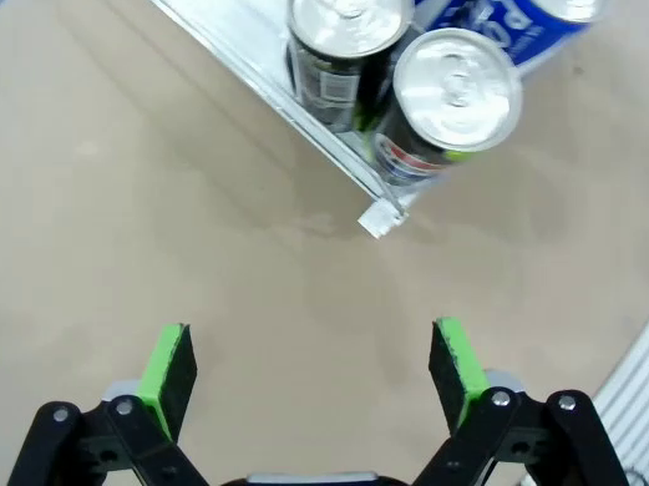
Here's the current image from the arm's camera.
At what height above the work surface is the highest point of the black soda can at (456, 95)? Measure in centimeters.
13

